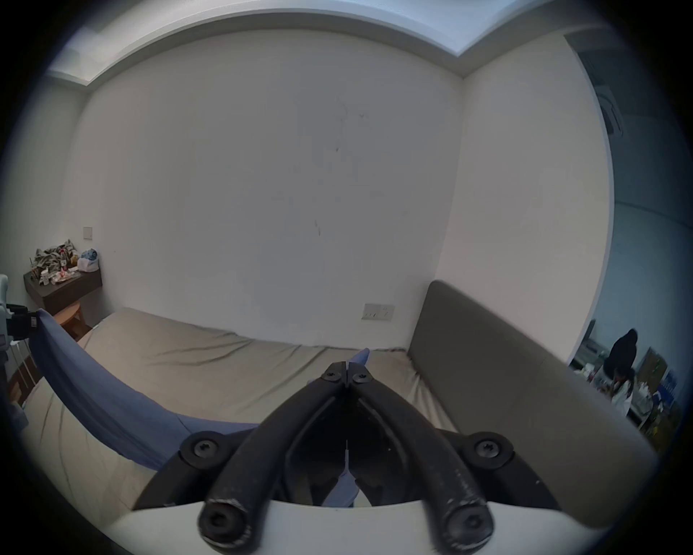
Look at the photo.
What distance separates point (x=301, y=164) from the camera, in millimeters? Approx. 846 mm.
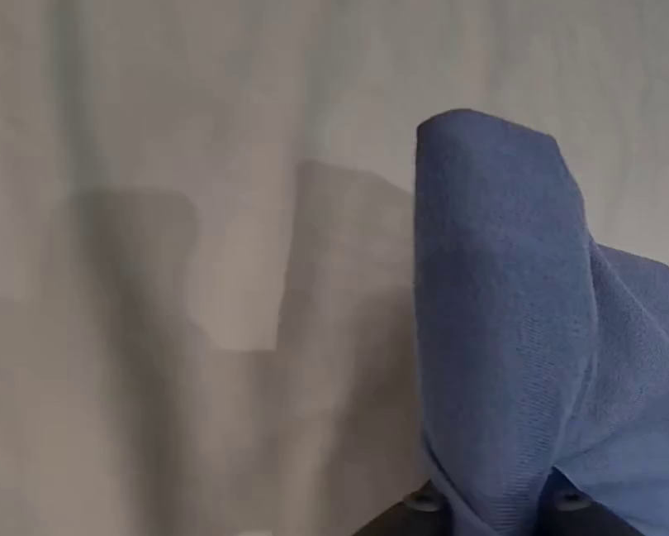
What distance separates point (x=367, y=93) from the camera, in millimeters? Approx. 214 mm.
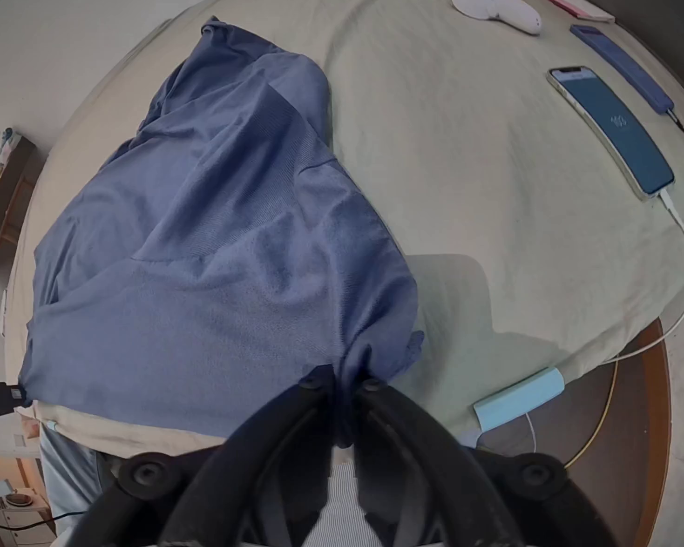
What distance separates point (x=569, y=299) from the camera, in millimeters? Approx. 112 mm.
